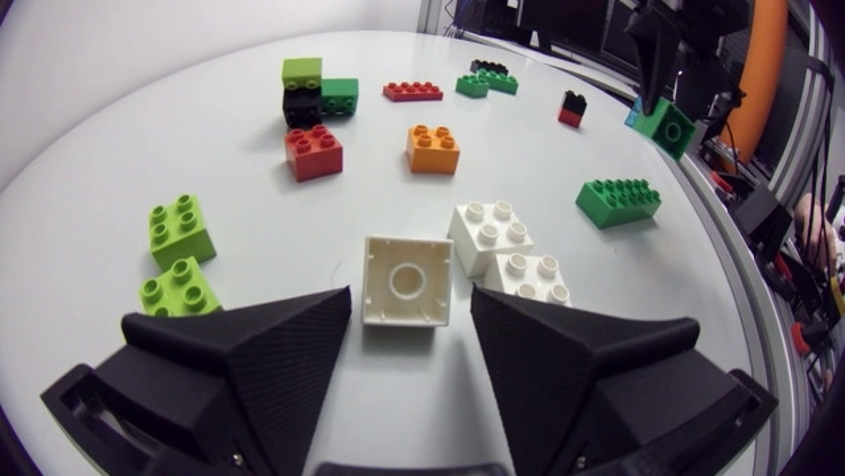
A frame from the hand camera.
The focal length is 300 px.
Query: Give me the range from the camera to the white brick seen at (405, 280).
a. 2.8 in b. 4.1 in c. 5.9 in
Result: b
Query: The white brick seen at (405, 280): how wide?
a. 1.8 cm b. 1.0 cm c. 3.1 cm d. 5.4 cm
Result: c
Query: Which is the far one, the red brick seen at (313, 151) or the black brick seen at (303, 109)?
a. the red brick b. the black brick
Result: b
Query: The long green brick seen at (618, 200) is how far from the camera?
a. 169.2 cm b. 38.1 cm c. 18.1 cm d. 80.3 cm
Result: c
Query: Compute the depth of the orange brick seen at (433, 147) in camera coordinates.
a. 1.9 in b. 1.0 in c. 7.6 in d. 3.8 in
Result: c
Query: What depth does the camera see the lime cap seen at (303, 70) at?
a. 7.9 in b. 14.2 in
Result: a
